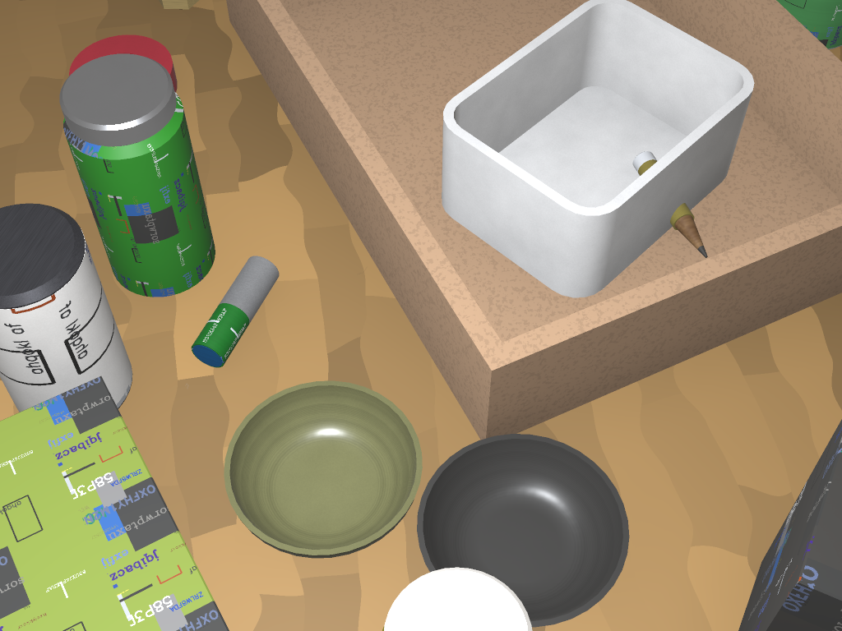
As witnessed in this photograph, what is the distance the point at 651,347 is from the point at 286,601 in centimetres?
23.7

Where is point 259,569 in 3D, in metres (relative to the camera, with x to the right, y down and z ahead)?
(-0.082, 0.130, 0.582)

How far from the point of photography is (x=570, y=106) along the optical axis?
0.776 metres

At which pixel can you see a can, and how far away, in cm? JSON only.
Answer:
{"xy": [53, 310], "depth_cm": 54.8}

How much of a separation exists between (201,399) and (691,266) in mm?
280

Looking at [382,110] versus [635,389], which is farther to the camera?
[382,110]

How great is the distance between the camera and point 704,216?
0.720 m

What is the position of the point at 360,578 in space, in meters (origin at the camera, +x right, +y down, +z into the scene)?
(-0.031, 0.133, 0.579)

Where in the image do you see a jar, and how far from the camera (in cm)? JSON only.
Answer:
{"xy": [139, 172], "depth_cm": 59.6}

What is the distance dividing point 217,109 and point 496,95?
0.664 ft

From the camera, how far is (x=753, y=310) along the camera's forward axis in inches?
25.57

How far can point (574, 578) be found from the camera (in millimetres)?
572

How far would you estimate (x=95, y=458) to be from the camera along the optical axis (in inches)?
21.28

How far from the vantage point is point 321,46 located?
81.8cm

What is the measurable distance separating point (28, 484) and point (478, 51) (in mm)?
449

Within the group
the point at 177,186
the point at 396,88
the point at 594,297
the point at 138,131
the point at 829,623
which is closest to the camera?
the point at 829,623

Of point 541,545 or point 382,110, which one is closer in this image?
point 541,545

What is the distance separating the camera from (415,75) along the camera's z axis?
799 mm

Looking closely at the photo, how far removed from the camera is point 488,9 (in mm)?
842
